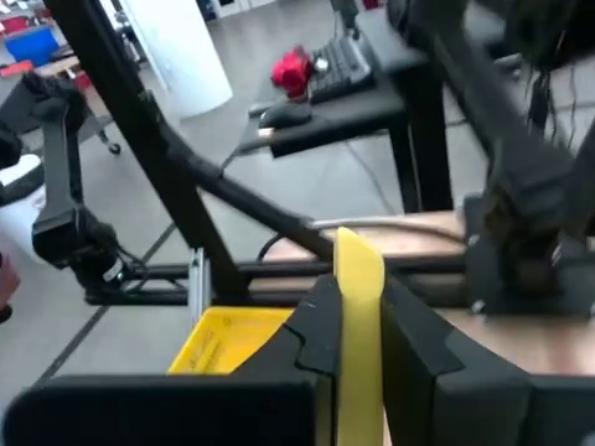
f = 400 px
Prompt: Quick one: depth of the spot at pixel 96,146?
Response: 457.3 centimeters.

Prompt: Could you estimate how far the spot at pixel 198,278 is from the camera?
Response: 49.8 centimeters.

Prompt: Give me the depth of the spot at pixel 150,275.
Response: 65.2 centimeters.

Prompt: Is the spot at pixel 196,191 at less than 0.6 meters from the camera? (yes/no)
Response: Yes.

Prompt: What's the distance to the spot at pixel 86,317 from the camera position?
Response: 212.9 centimeters.

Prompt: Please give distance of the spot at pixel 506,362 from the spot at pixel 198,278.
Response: 46.5 centimeters.

